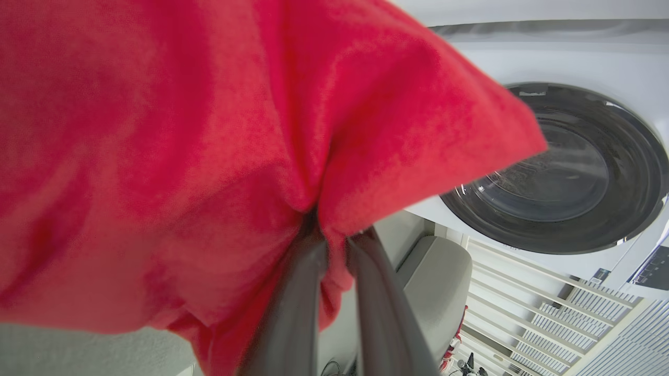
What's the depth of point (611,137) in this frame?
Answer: I'd estimate 16.9in.
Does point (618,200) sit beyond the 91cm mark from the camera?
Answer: Nope
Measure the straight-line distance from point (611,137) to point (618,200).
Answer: I get 5.2in.
